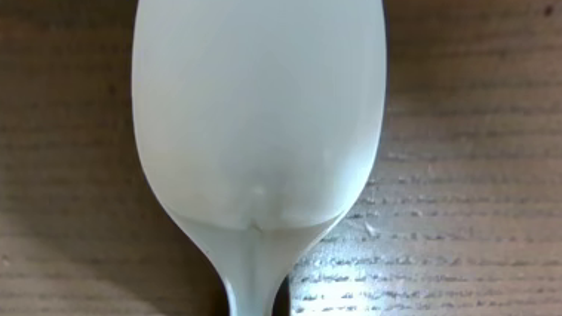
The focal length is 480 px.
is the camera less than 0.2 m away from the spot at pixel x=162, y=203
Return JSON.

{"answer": true}

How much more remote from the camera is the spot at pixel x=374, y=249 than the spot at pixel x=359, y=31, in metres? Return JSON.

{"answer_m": 0.020}

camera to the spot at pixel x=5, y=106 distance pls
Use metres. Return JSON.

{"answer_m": 0.073}

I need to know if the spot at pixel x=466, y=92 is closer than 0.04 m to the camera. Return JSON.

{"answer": false}

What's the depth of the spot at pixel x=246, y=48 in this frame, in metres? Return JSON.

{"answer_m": 0.068}

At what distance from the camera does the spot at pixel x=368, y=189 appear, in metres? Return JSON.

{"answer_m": 0.084}

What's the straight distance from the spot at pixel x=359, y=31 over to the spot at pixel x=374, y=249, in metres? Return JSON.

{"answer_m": 0.040}

